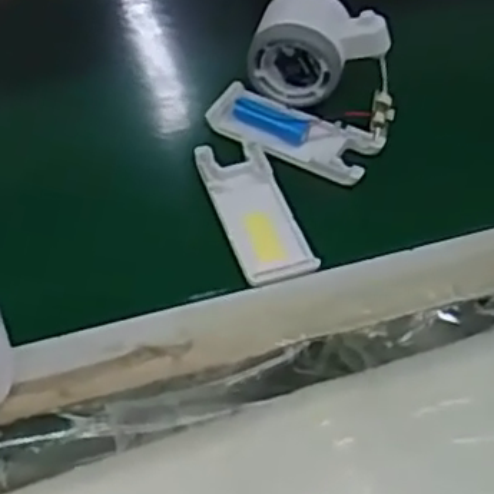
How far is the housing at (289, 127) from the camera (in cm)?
53.7
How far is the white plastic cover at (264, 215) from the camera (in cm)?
49.9
